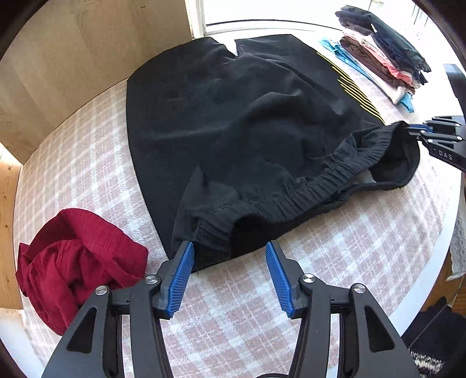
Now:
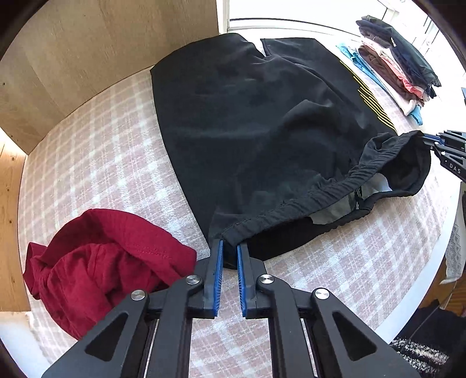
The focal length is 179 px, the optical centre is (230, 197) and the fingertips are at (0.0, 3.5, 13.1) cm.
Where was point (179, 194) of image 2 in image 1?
[139, 195]
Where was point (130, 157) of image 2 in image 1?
[103, 162]
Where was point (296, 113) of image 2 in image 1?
[258, 105]
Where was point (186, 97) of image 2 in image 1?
[155, 102]
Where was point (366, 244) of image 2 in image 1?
[347, 244]
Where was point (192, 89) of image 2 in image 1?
[161, 94]
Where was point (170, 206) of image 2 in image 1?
[131, 207]
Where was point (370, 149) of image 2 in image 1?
[349, 146]
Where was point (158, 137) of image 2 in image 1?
[126, 142]
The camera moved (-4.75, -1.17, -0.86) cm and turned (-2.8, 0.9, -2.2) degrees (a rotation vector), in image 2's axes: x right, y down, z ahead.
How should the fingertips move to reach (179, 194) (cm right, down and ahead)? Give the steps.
Same point in image 1: (139, 195)
Lens distortion: too large to triangulate
Depth: about 18.4 cm
Right of the camera: about -5.4 cm
Down from the camera: about -0.3 cm
From the fingertips = (right, down, depth) - fingertips = (-5.4, -0.3, 18.4) - (0.0, 3.5, 13.1) = (-5.4, -3.8, 5.3) cm
If I closed now, would that point be between the fingertips? no
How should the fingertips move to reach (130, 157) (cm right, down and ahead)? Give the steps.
Same point in image 1: (103, 162)
Lens distortion: too large to triangulate
Depth: about 19.8 cm
Right of the camera: about -12.7 cm
Down from the camera: about -5.1 cm
From the fingertips = (right, down, depth) - fingertips = (-12.7, -5.1, 19.8) - (0.0, 3.5, 13.1) = (-12.7, -8.6, 6.7) cm
If I closed now, would that point be between the fingertips? no
